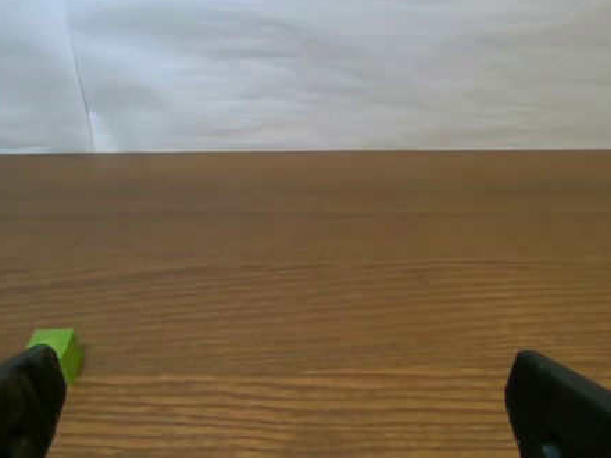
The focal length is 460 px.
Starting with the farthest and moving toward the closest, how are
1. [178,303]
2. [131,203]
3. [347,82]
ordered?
[347,82]
[131,203]
[178,303]

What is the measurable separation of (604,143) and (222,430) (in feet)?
2.180

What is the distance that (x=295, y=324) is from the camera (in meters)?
0.350

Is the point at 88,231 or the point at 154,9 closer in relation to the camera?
the point at 88,231

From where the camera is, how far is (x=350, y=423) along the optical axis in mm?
279

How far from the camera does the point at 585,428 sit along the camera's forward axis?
0.076 metres

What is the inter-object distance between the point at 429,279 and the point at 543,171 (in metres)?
0.303

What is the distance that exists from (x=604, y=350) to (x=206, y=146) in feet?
1.625

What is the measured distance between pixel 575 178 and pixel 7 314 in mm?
633

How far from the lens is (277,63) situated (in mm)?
566

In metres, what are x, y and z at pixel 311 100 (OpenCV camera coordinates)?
(0.007, -0.167, 0.596)

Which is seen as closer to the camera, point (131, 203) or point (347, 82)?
point (131, 203)

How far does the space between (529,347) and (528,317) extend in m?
0.035

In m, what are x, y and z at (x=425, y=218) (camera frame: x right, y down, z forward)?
(0.127, -0.011, 0.490)

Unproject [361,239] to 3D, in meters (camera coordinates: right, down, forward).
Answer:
(0.055, 0.010, 0.453)

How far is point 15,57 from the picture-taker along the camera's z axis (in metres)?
0.537

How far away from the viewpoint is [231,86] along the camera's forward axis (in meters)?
0.578

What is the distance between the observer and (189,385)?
0.298 meters

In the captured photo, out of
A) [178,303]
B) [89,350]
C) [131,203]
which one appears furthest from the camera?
[131,203]

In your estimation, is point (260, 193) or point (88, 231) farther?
point (260, 193)

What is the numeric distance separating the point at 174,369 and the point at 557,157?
1.894 ft

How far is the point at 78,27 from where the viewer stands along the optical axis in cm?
52.4

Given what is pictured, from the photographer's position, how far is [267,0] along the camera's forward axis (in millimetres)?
525
